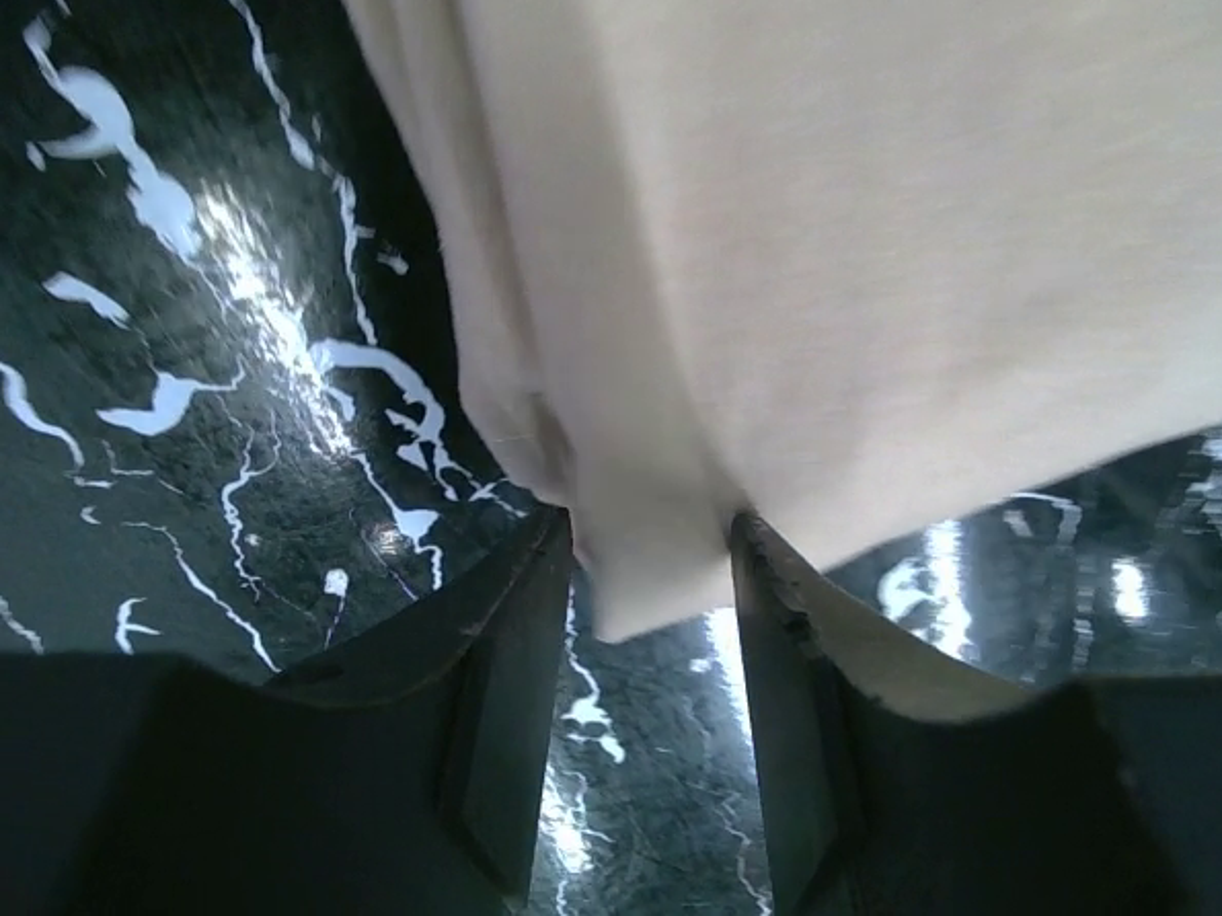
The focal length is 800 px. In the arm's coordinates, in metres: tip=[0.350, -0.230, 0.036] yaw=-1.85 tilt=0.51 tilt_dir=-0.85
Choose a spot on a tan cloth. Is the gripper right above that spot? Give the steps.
Tan cloth: at (855, 233)
Spot straight below the gripper: (642, 520)
Offset right in the image ≈ 0.036 m
Offset up in the image ≈ 0.054 m
Image right, in the arm's axes = (cos(yaw), sin(yaw)) = (cos(-1.85), sin(-1.85)) = (-0.276, -0.961)
Image up, in the arm's axes = (-sin(yaw), cos(yaw)) = (0.961, -0.276)
Move = offset right * image right + offset up * image up = 0.036 * (-0.276, -0.961) + 0.054 * (0.961, -0.276) = (0.042, -0.049) m
Target = tip + move = (0.350, -0.230) + (0.042, -0.049) = (0.392, -0.279) m
Distance to move = sqrt(0.042^2 + (-0.049)^2) = 0.065 m
Lined up (within 0.02 m)? 0.065 >= 0.02, so no
